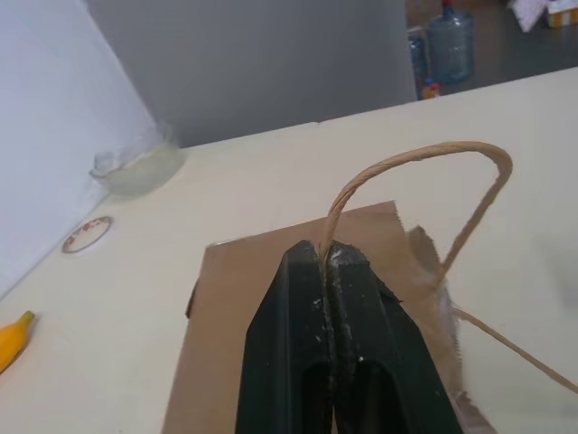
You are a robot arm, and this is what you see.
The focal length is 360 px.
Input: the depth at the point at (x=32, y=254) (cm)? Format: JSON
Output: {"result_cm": 57.2}
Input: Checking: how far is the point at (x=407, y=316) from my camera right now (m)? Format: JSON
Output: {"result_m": 0.068}
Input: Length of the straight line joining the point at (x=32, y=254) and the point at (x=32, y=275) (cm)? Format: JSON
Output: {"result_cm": 3.9}
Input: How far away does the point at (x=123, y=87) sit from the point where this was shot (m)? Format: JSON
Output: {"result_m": 0.733}
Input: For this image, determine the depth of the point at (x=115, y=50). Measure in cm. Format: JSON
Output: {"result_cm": 70.9}
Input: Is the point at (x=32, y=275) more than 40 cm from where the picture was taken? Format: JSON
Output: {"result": true}
